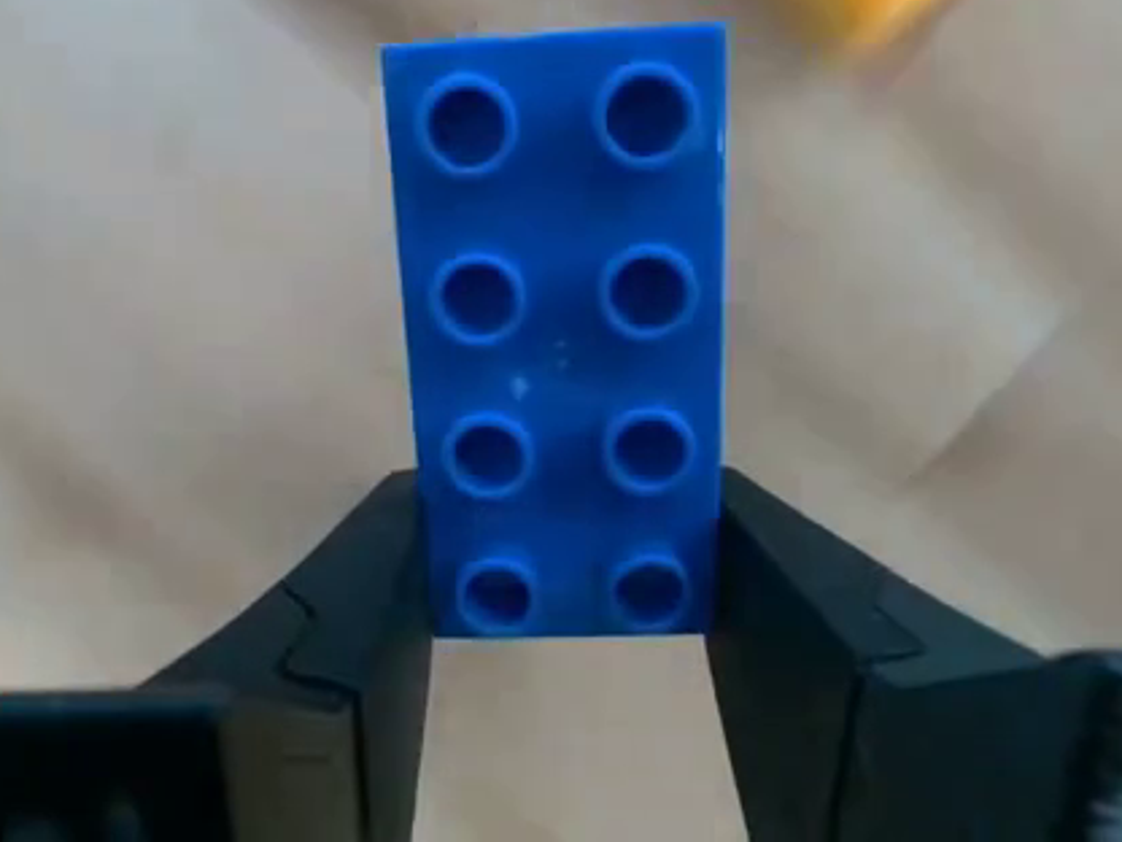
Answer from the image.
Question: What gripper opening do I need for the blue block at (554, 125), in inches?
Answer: 1.2in.

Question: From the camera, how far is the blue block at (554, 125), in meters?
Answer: 0.083m.

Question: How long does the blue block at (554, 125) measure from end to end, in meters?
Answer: 0.062m.

